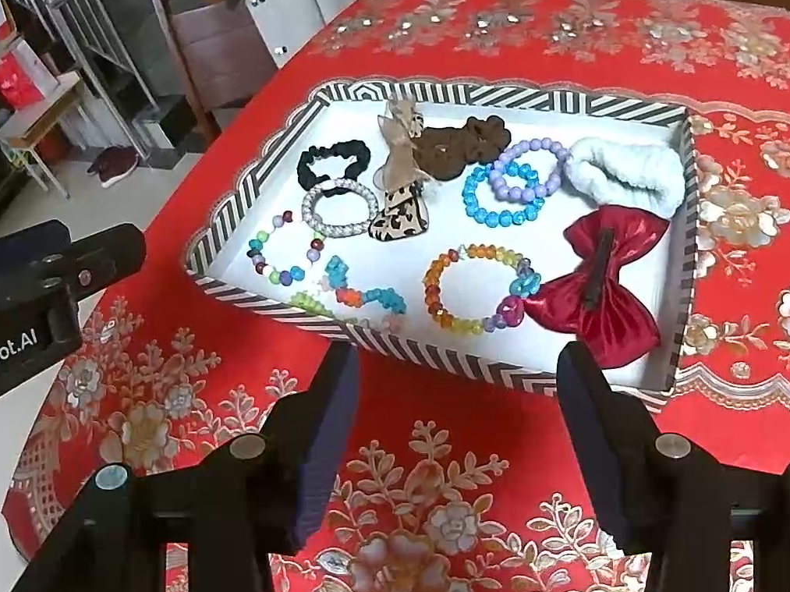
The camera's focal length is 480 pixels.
With the camera unmoved, the horizontal direction the striped tray at <210, 260> must move in to be centred is right.
Taking the striped tray at <210, 260> as reference, the red satin bow appears on the right side in the photo.
Seen from the camera, the offset of the fluffy white scrunchie at <608, 172> from the striped tray at <210, 260> is 29.0 cm right, 6.1 cm up and 3.0 cm back.
The answer for where the fluffy white scrunchie is vertically in the image relative to the red satin bow is up.
